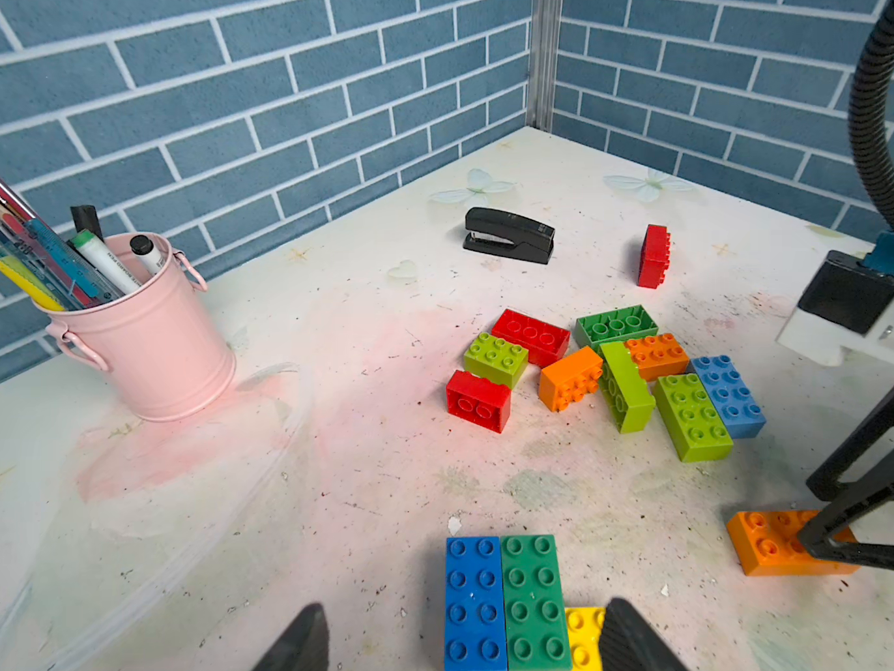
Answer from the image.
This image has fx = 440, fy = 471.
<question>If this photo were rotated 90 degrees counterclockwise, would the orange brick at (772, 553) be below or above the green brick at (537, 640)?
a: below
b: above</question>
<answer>b</answer>
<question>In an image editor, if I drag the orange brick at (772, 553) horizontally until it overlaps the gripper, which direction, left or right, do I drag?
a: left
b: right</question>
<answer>a</answer>
